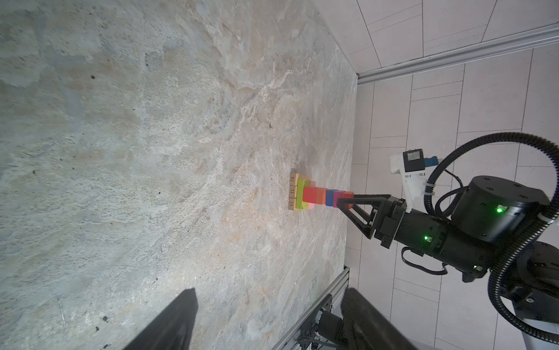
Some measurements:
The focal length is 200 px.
As for the surface at (307,69) and the surface at (239,69), the farther away is the surface at (307,69).
For the surface at (355,145) versus the surface at (89,41), closer to the camera is the surface at (89,41).
From where the picture was taken, the surface at (234,250) is about 31 centimeters away.
Measured from the camera, the surface at (148,304) is 22 centimeters away.
The camera is separated from the surface at (129,49) by 19 centimeters.
The distance separating the surface at (129,49) and the surface at (307,69) is roughly 37 centimeters.
